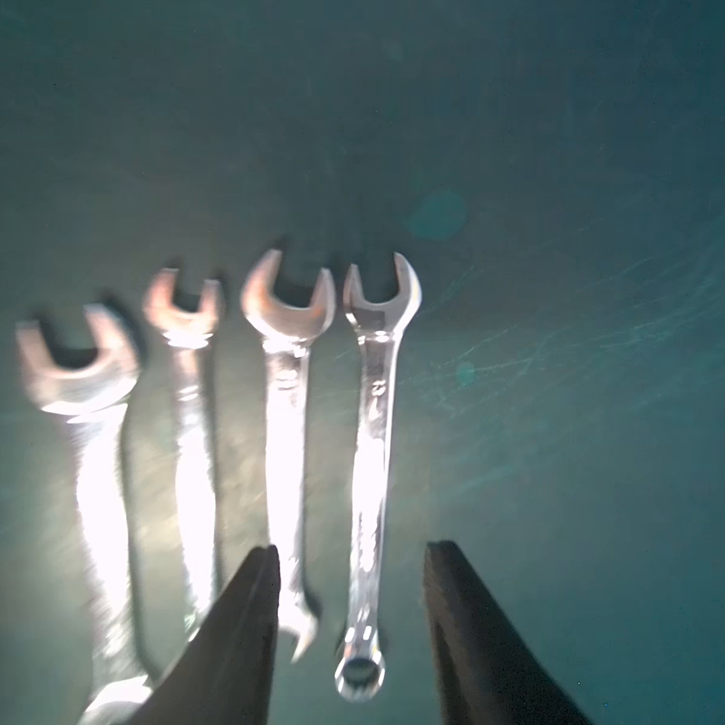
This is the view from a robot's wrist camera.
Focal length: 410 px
Depth aside, aligning with the larger wrench at pixel x=289, y=328 needs a move of 22 millimetres left and 36 millimetres up.
Aligning the TCP with the smaller wrench at pixel x=188, y=328 requires a shift to the left.
In the gripper's own frame, the smaller wrench at pixel x=188, y=328's up/down displacement from the approach line is 37 millimetres up.
